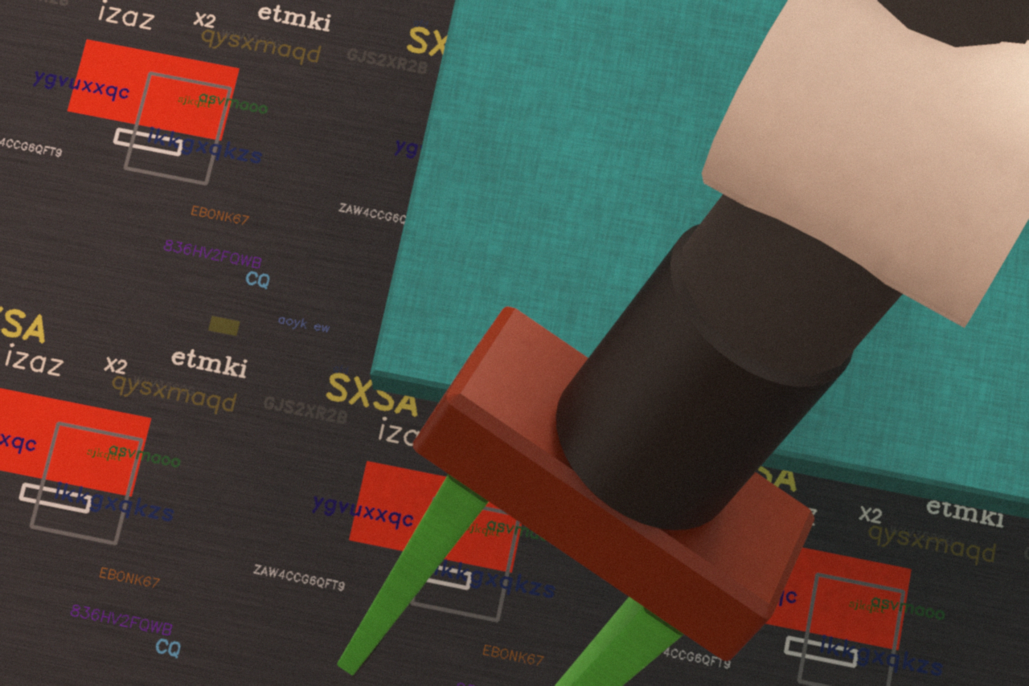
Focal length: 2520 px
Depth reading at the spot at pixel (252, 439)?
2.02 m
Camera distance of the spot at pixel (388, 512)?
2.00 m
Measure the spot at pixel (388, 512) to the spot at pixel (252, 439), straight line.
0.12 m
What's the distance from my viewpoint to the spot at pixel (233, 59)?
2.11 m
For this image, determine the depth of the spot at pixel (571, 194).
1.14 m
Is the spot at pixel (420, 377) nearer the camera than the spot at pixel (423, 15), or is it the reverse?
the spot at pixel (420, 377)
So is the spot at pixel (305, 301) further from the camera than 1 m, would you say? Answer yes or no.
yes
Measure the spot at pixel (571, 194) to the spot at pixel (423, 15), straight line.
1.01 m
